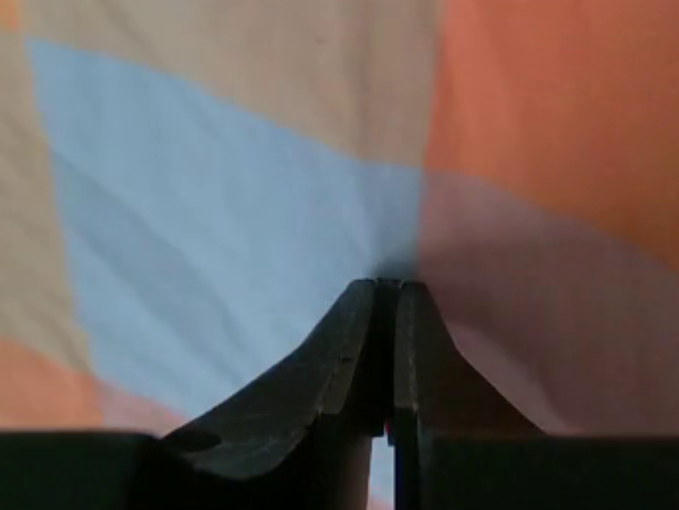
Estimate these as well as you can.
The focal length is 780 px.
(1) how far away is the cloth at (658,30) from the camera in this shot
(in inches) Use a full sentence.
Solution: Seen from the camera, the cloth at (658,30) lies at a depth of 4.1 inches.
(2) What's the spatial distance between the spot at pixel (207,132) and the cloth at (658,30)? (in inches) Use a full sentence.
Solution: The estimated distance from the cloth at (658,30) to the spot at pixel (207,132) is 3.7 inches.
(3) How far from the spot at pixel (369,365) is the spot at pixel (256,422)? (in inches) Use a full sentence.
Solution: The spot at pixel (256,422) and the spot at pixel (369,365) are 1.6 inches apart.
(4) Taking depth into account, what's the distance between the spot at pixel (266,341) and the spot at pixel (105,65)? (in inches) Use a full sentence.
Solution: The 3D distance between the spot at pixel (266,341) and the spot at pixel (105,65) comes to 2.8 inches.
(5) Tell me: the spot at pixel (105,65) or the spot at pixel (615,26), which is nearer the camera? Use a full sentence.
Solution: For the spot at pixel (105,65) versus the spot at pixel (615,26), closer to the camera is the spot at pixel (615,26).
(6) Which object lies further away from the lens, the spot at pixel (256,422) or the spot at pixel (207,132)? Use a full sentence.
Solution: When the spot at pixel (256,422) and the spot at pixel (207,132) are compared by camera distance, the farther is the spot at pixel (207,132).
